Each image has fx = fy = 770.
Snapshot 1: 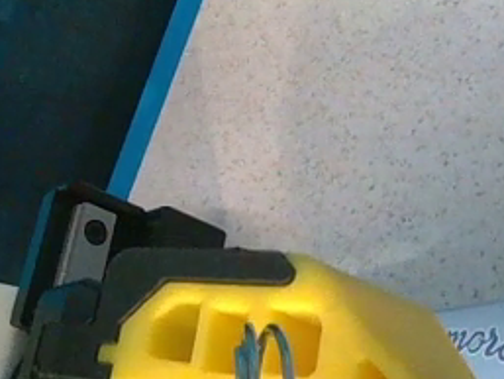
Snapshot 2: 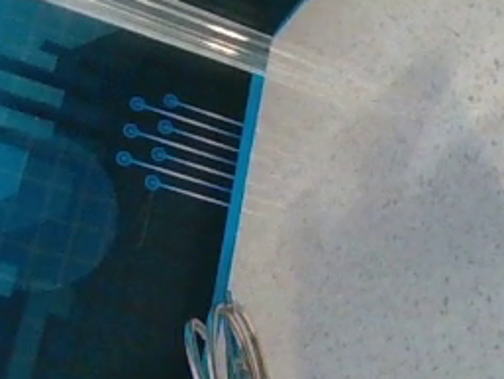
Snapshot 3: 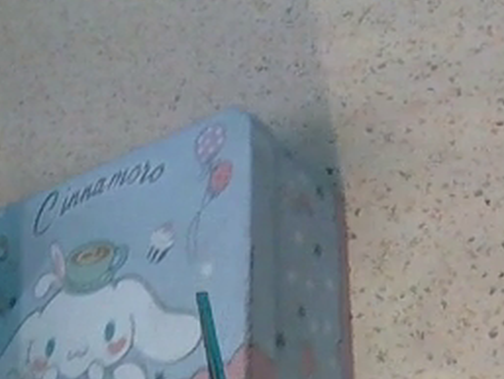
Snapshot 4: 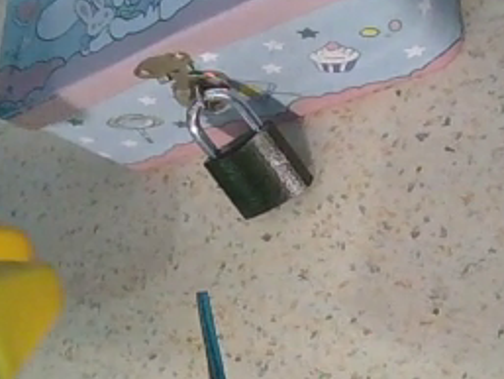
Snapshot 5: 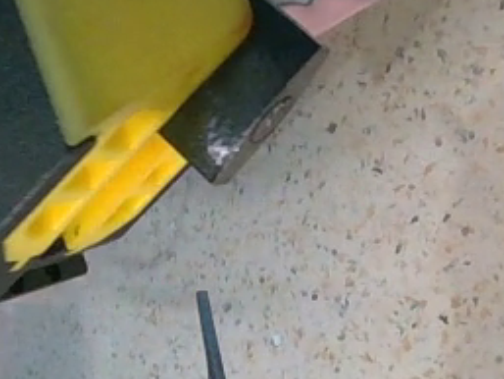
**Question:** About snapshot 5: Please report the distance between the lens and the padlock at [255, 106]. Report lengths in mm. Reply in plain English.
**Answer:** Its depth is about 134 millimetres.

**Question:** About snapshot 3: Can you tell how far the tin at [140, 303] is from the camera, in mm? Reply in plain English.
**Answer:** Roughly 290 millimetres.

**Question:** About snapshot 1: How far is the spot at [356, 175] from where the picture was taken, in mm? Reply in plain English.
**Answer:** 488 millimetres, roughly.

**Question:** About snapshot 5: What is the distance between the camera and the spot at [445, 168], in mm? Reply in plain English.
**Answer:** I'd estimate 177 millimetres.

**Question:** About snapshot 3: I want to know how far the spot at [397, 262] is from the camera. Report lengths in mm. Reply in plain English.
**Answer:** Approximately 320 millimetres.

